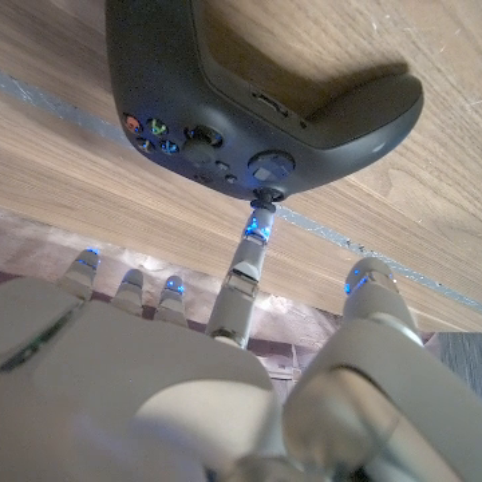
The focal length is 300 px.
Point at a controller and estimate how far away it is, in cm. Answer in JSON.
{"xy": [206, 125], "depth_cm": 13.3}
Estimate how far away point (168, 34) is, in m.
0.105
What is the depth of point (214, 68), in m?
0.123
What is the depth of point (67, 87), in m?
0.193
